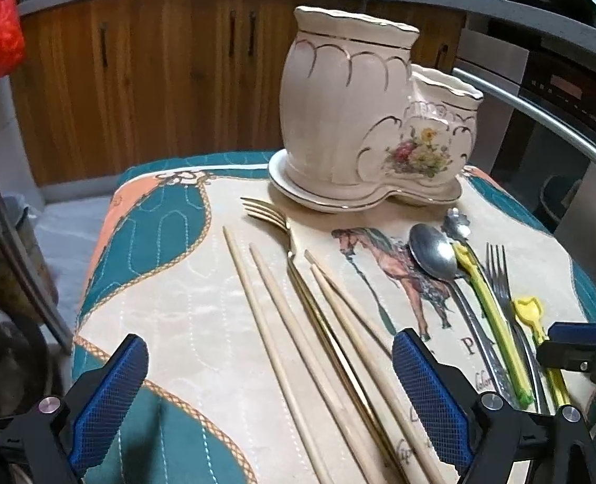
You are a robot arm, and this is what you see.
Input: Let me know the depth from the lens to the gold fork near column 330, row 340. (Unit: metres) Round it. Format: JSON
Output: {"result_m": 0.17}
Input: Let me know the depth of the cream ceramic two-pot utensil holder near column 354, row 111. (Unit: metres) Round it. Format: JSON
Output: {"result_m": 0.19}
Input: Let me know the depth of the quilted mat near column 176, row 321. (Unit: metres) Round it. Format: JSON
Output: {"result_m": 0.16}
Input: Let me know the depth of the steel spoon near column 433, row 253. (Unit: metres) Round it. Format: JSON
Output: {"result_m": 0.22}
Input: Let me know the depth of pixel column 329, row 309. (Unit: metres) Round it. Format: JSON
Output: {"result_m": 0.19}
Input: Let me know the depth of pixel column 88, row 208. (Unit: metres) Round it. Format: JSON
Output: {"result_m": 1.00}
